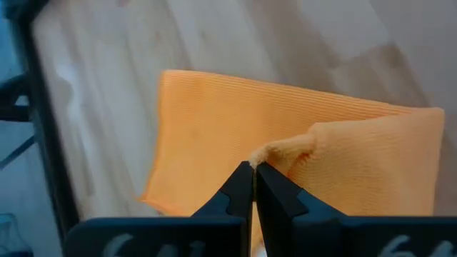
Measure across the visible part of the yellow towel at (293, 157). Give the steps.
Actual span ≈ 22.4 cm
Endpoints: (158, 139), (436, 177)
Apparent span = sqrt((436 - 158)^2 + (177 - 139)^2) = 281 px
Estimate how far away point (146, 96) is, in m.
0.259
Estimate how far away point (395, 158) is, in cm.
12.1
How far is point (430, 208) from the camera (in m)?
0.136
